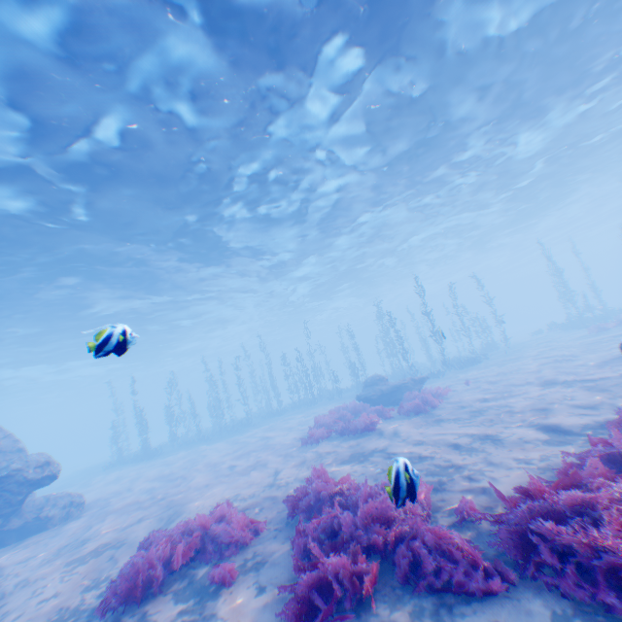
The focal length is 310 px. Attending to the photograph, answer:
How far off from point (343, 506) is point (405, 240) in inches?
1138

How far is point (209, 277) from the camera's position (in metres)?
25.6

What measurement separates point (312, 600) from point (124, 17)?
41.8ft

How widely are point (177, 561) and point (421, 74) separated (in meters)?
16.8

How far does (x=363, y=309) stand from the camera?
6575 cm

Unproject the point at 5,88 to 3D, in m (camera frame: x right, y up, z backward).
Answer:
(-8.57, 6.23, -8.72)

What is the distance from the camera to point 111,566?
6969mm

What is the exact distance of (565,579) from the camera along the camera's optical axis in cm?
303

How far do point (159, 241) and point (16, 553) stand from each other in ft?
47.9

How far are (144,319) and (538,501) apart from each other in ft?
110

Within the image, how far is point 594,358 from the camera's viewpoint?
526 inches

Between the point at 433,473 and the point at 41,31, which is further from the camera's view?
the point at 41,31

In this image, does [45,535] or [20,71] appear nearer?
[20,71]

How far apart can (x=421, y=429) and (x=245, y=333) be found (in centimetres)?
4563

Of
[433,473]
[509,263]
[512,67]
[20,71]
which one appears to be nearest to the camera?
[433,473]

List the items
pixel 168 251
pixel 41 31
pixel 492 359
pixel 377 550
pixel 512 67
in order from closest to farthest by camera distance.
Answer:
pixel 377 550 → pixel 41 31 → pixel 512 67 → pixel 168 251 → pixel 492 359

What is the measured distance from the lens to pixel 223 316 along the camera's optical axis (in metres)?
38.4

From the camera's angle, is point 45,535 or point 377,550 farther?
point 45,535

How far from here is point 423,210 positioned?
82.4 feet

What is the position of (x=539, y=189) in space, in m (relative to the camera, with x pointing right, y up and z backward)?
(20.66, 11.01, -28.08)

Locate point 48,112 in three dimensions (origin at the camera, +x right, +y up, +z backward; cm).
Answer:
(-815, 616, -964)

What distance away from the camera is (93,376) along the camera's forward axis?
51094 mm

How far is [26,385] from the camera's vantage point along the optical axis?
4341 cm
